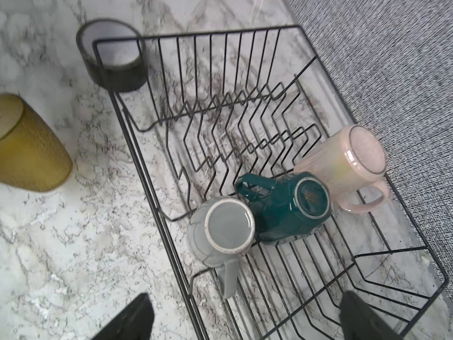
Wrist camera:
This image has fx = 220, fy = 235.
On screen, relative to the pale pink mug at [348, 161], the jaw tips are lower.
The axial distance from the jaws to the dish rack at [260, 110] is 16 inches.
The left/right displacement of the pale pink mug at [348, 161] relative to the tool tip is 5 inches right.
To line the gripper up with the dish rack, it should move 1 inch right and 0 inches up.
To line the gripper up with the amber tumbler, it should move 10 inches left and 1 inch up.
